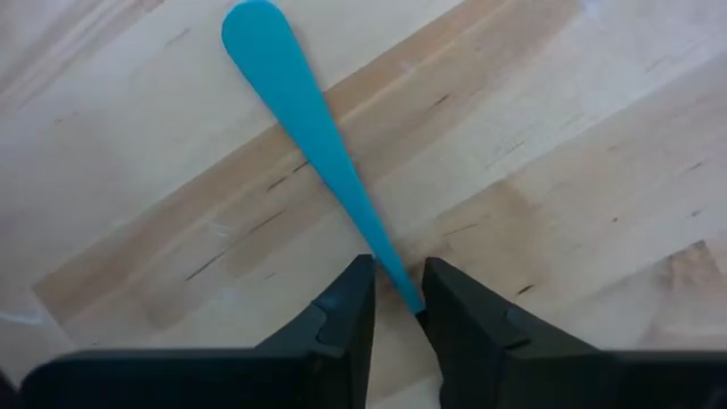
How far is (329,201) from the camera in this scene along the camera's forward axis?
91mm

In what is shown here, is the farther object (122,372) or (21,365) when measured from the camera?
(21,365)

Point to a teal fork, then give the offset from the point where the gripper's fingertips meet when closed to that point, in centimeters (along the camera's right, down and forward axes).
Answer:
(298, 108), offset (-2.6, -4.3, -2.3)

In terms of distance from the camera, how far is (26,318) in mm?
110

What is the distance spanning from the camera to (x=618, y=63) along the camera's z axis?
7.7cm

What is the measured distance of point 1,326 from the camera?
4.41 inches

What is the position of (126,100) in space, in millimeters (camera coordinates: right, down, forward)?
(-61, -27, 93)

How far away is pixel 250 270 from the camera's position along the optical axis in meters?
0.098

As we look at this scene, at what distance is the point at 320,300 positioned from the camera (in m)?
0.076

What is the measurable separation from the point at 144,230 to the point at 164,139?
0.026 metres

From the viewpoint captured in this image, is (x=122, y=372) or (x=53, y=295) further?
(x=53, y=295)

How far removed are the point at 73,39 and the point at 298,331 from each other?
3.68 inches

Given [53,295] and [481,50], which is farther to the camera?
[53,295]

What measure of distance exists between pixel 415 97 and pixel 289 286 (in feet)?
0.188

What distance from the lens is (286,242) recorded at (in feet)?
0.311

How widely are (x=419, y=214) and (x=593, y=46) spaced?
0.170 feet

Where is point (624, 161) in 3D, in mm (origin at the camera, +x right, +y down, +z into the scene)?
(57, -10, 81)

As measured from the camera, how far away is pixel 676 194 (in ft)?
0.266
